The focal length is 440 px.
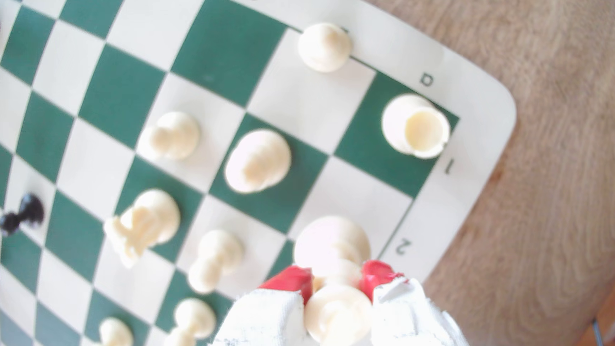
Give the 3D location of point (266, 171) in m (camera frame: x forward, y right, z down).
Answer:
(0.143, -0.013, -0.001)

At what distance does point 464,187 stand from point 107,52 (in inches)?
6.43

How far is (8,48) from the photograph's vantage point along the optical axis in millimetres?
171

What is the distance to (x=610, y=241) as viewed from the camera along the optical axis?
0.545ft

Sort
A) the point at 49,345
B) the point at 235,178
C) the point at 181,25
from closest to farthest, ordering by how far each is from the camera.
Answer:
the point at 235,178, the point at 181,25, the point at 49,345

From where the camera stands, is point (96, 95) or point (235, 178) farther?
point (96, 95)

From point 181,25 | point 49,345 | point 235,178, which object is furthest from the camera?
point 49,345

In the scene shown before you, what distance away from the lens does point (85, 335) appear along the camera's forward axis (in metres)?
0.197

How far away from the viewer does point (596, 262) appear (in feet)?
0.553

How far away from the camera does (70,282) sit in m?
0.192

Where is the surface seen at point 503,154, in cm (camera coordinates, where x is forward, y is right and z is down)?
(16.4, 8.0, -0.8)

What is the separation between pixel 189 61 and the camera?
167 mm

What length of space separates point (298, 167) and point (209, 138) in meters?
0.038

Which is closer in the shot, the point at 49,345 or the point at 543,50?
the point at 543,50

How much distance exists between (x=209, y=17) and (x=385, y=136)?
0.086 m

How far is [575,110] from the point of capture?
15.7 centimetres

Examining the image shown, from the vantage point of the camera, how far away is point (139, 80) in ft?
0.559

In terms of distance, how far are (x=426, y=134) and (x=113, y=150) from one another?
0.131 metres

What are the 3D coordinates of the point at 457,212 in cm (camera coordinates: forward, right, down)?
(16.9, 6.1, 1.6)

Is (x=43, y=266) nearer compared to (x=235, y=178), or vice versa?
(x=235, y=178)

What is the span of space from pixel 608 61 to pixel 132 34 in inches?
8.50

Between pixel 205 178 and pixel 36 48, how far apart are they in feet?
0.390

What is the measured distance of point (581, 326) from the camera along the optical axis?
176 millimetres
